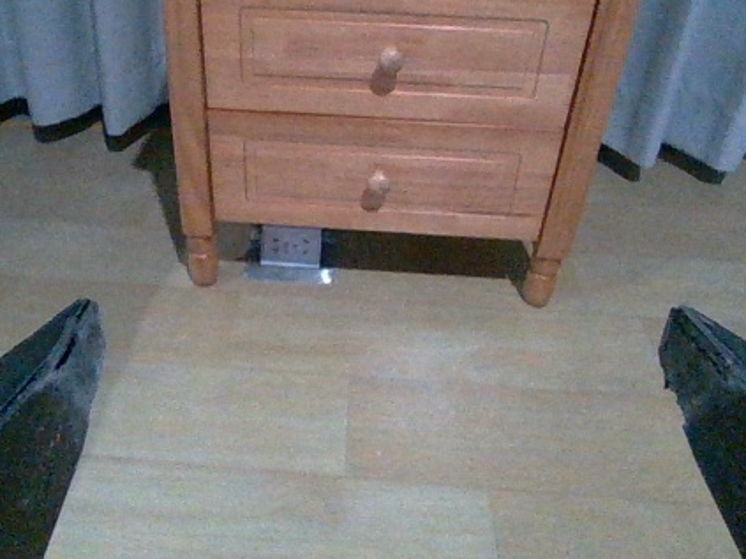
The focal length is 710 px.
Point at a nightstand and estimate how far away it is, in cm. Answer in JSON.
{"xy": [179, 101], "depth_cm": 68.8}
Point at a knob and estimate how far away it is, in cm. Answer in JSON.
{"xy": [390, 60], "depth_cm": 64.2}
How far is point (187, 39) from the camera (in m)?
0.653
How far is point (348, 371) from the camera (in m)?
0.766
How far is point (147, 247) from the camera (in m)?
0.945
